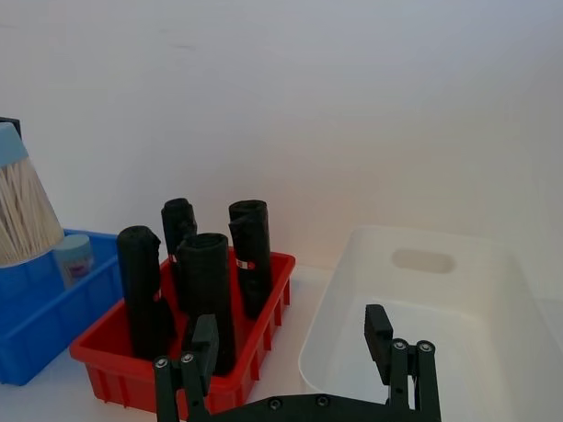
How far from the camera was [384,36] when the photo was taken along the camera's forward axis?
18.07 inches

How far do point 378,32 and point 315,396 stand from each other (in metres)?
0.464

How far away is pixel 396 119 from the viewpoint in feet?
1.621

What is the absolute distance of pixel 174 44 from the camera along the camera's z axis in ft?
1.784

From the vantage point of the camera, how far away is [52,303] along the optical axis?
42.0cm

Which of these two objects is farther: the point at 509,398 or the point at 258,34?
the point at 258,34

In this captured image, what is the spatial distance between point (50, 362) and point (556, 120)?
0.678 meters

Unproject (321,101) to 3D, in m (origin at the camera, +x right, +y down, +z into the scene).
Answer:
(0.057, -0.156, 0.514)

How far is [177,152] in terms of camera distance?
0.613 meters

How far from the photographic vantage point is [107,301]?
19.85 inches

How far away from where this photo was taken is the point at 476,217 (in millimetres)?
512

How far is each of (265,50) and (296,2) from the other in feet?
0.242

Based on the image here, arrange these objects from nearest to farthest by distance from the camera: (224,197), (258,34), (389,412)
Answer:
(389,412) < (258,34) < (224,197)

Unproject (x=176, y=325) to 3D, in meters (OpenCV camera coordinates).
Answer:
(-0.138, 0.150, 0.474)

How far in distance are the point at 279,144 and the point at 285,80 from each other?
0.095 m

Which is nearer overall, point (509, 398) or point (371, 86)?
point (509, 398)

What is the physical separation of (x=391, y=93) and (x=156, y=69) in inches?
14.19

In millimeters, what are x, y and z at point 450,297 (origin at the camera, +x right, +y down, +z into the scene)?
(228, 117, 486)

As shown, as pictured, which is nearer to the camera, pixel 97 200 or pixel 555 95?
pixel 555 95

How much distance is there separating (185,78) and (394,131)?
326 mm

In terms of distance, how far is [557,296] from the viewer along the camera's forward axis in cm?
52.1

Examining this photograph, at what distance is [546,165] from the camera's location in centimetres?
46.1

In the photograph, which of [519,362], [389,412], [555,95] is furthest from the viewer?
[555,95]
